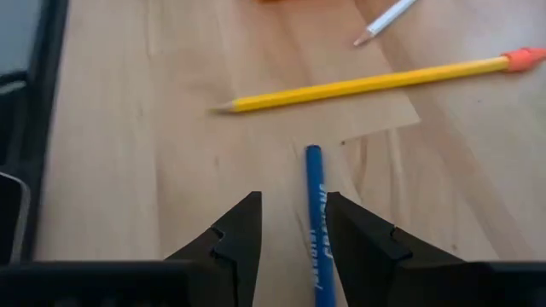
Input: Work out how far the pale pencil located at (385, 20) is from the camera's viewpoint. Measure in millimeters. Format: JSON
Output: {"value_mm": 169}
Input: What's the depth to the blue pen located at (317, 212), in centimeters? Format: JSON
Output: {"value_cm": 12.2}
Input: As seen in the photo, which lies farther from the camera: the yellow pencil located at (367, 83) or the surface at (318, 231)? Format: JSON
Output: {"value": "yellow pencil located at (367, 83)"}
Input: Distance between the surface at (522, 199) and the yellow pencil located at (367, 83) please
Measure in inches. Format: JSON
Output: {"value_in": 3.5}
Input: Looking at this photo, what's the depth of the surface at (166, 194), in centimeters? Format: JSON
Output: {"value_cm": 13.2}
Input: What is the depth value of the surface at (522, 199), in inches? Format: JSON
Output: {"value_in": 4.8}
